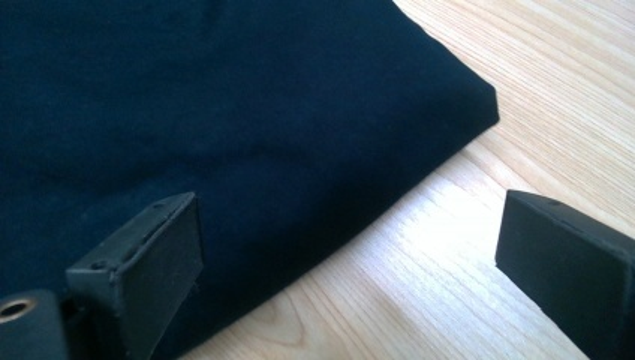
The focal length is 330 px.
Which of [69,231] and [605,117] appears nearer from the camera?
[69,231]

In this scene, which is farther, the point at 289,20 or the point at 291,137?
the point at 289,20

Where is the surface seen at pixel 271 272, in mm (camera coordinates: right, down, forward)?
(-18, 37, 129)

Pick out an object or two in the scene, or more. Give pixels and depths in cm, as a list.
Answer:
- cloth [208,96]: 16.2 cm

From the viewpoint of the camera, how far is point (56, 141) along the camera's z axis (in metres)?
0.150

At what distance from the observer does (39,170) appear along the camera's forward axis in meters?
0.142

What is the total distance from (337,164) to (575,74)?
0.544 ft

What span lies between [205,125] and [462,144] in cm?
12.2

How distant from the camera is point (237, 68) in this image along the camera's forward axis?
0.168 meters

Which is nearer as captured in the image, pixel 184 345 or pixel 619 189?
pixel 184 345

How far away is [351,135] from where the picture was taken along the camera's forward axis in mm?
142

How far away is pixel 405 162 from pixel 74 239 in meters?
0.136

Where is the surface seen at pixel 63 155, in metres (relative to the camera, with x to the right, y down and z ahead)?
(-0.114, -0.011, 0.146)

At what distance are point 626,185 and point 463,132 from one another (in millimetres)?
89

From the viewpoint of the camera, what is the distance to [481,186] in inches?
6.17

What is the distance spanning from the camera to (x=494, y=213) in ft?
0.496

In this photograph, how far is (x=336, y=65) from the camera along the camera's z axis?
6.30 inches

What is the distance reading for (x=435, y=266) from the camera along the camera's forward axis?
139 mm
